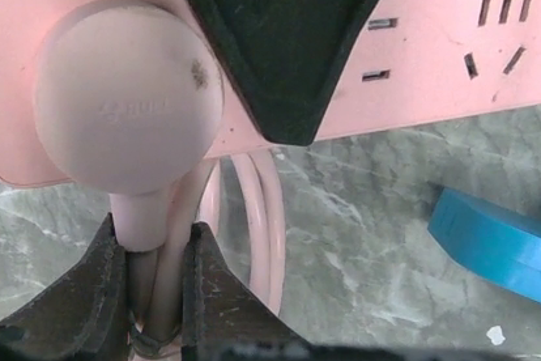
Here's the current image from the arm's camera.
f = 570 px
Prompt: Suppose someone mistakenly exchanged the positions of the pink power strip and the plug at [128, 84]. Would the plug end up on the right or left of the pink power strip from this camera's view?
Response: Right

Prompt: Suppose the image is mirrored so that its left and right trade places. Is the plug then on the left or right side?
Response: Right

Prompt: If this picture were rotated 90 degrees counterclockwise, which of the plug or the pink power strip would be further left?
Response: The pink power strip

